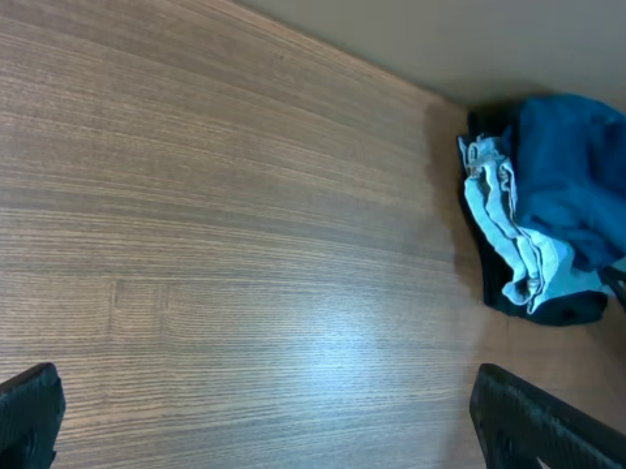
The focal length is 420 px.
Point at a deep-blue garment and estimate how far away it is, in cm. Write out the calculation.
Location: (596, 160)
Edge pixels: (584, 268), (595, 102)
Size in pixels = √((595 − 584)² + (268 − 102)²) = 166 px
Physical size ≈ 21.5 cm
Depth = focal length × physical size / size in pixels = 420 × 21.5 / 166 = 54.4 cm
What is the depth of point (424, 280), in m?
0.466
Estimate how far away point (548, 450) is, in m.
0.070
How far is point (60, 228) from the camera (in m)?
0.283
